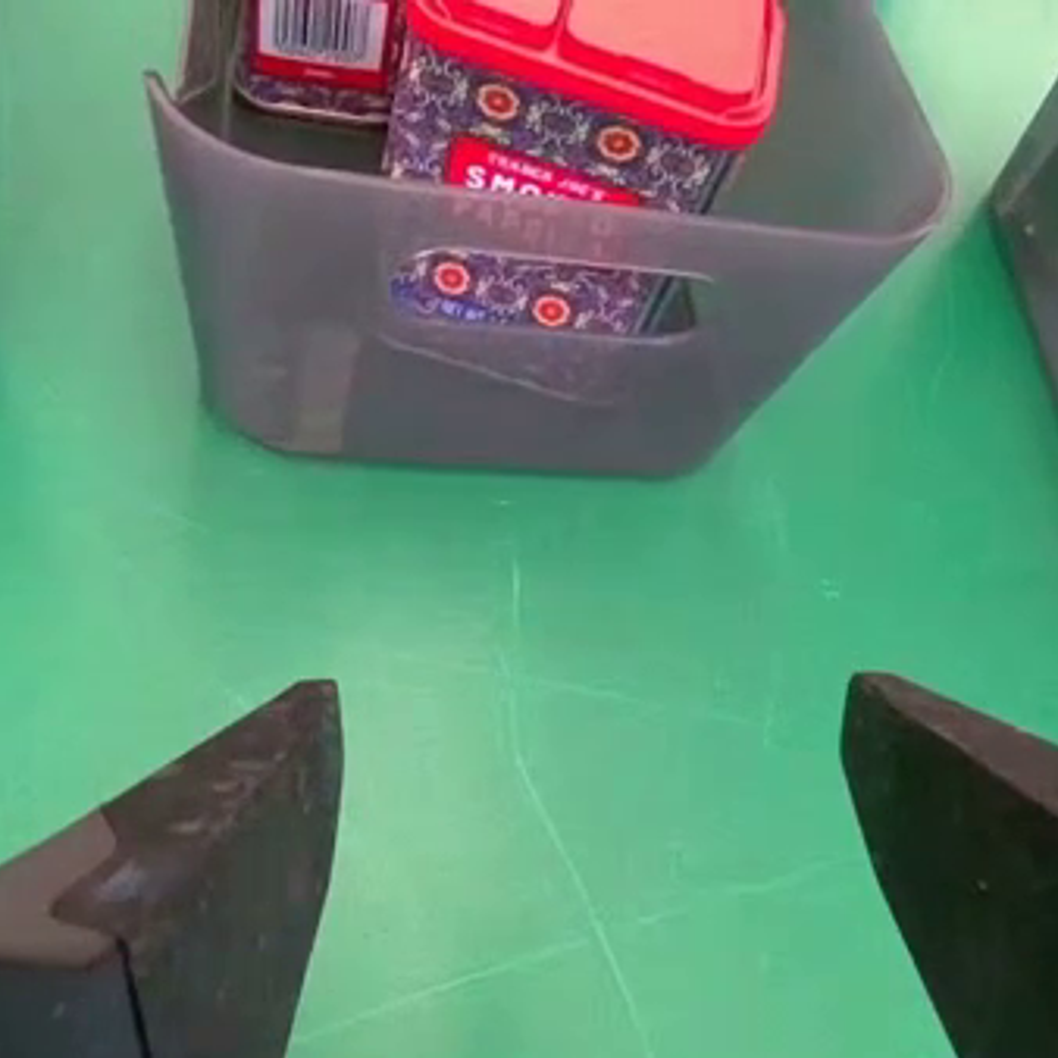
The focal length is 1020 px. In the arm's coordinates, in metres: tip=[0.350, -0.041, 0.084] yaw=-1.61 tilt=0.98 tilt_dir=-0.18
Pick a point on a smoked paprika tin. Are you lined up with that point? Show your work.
Smoked paprika tin: pixel (574, 98)
Going straight down, the gripper lands at: (430, 956)
Offset right in the picture ≈ 0.005 m
Offset up in the picture ≈ 0.128 m
Picture right, in the arm's axes = (cos(yaw), sin(yaw)) = (cos(-1.61), sin(-1.61)) = (-0.039, -0.999)
Picture up, in the arm's axes = (-sin(yaw), cos(yaw)) = (0.999, -0.039)
Move = offset right × picture right + offset up × picture up = 0.005 × (-0.039, -0.999) + 0.128 × (0.999, -0.039) = (0.128, -0.010) m
New position = tip + move = (0.350, -0.041) + (0.128, -0.010) = (0.478, -0.051) m
Length of the move = √(0.128² + (-0.010)²) = 0.128 m
Lined up (within 0.02 m)? 0.128 ≥ 0.02, so no
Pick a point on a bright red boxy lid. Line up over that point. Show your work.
Bright red boxy lid: pixel (671, 61)
Going straight down, the gripper lands at: (430, 956)
Offset right in the picture ≈ 0.021 m
Offset up in the picture ≈ 0.133 m
Picture right, in the arm's axes = (cos(yaw), sin(yaw)) = (cos(-1.61), sin(-1.61)) = (-0.039, -0.999)
Picture up, in the arm's axes = (-sin(yaw), cos(yaw)) = (0.999, -0.039)
Move = offset right × picture right + offset up × picture up = 0.021 × (-0.039, -0.999) + 0.133 × (0.999, -0.039) = (0.132, -0.026) m
New position = tip + move = (0.350, -0.041) + (0.132, -0.026) = (0.482, -0.067) m
Length of the move = √(0.132² + (-0.026)²) = 0.135 m
Lined up before the move (within 0.02 m)? 0.135 ≥ 0.02, so no
